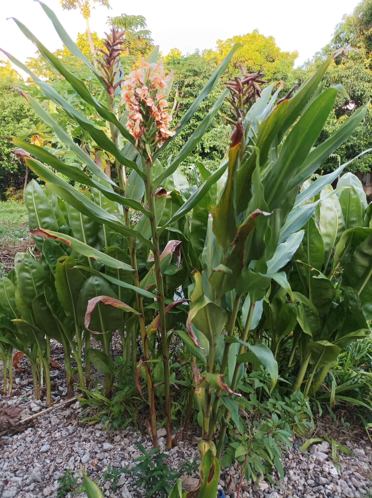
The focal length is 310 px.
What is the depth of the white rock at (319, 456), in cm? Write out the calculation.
Opposite edges: (313, 456), (327, 456)
Actual size: about 5.0 cm
Apparent size = 327 - 313 = 14 px
Depth = focal length * actual size / apparent size = 310 * 5.0 / 14 = 110.7 cm
